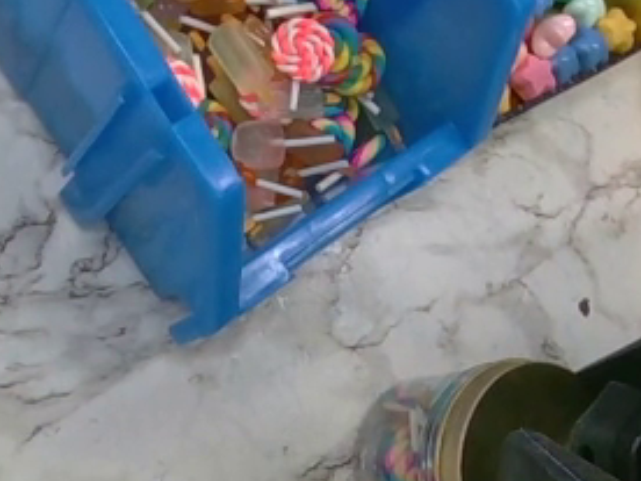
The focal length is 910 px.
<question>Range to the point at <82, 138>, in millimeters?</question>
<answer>321 millimeters</answer>
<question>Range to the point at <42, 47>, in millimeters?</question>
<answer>303 millimeters</answer>
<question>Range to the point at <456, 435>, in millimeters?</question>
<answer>330 millimeters</answer>
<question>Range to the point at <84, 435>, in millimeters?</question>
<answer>333 millimeters</answer>
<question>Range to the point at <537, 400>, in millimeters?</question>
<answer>347 millimeters</answer>
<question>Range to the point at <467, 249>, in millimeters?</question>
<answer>441 millimeters</answer>
